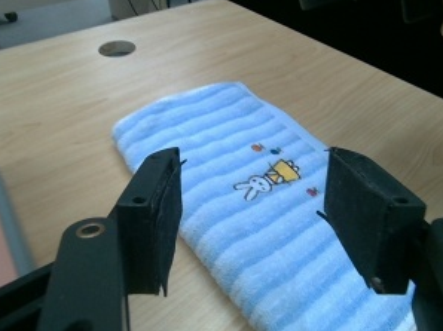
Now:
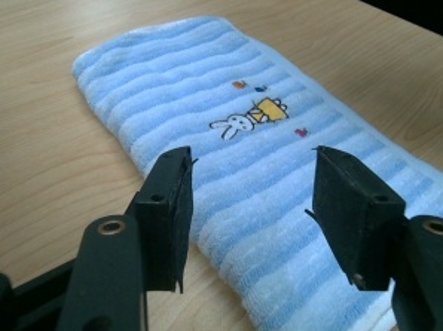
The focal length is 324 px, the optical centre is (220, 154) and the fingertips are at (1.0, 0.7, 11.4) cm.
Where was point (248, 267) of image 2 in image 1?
[274, 317]
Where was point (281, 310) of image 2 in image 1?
out of view
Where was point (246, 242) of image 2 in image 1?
[271, 295]
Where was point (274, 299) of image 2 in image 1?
out of view
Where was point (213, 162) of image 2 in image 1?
[239, 222]
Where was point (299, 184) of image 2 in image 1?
[312, 241]
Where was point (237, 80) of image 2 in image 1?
[254, 143]
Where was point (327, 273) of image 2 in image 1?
[339, 321]
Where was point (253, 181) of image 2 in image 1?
[273, 239]
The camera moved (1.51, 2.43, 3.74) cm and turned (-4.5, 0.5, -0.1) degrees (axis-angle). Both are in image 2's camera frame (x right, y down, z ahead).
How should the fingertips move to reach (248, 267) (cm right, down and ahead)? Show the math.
Same point in image 1: (274, 317)
Lens distortion: small
Corrected for the turn = (274, 317) rotated by (4.5, -0.5, 0.1) degrees = (269, 286)
Parallax in x = 269 - 248 = 21 px
Pixels from centre = 269 - 220 = 49 px
Depth = (focal length * move right - pixels from centre * move ahead) / parallax = (324 * 1.51 - 49 * 3.74) / 21 = (489.24 - 183.26) / 21 = 305.98 / 21 = 14.6 cm
Right of the camera = (x - centre x) * depth / focal length = (248 - 220) * 14.6 / 324 = 1.3 cm
Down from the camera = (y - centre y) * depth / focal length = (267 - 154) * 14.6 / 324 = 5.1 cm
From the fingertips = (right, down, depth) - fingertips = (1.3, 5.1, 14.6) - (1.0, 0.7, 11.4) = (0.3, 4.4, 3.2) cm
Between the fingers? no
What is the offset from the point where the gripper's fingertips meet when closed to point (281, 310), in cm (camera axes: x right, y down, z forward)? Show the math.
Same point in image 1: out of view, so can't triangulate
Estimated depth ~ 14.0 cm
Right of the camera = (x - centre x) * depth / focal length = (281 - 220) * 14.0 / 324 = 2.6 cm
Down from the camera = (y - centre y) * depth / focal length = (310 - 154) * 14.0 / 324 = 6.7 cm
From the fingertips = (right, down, depth) - fingertips = (2.6, 6.7, 14.0) - (1.0, 0.7, 11.4) = (1.6, 6.0, 2.6) cm
Between the fingers? no
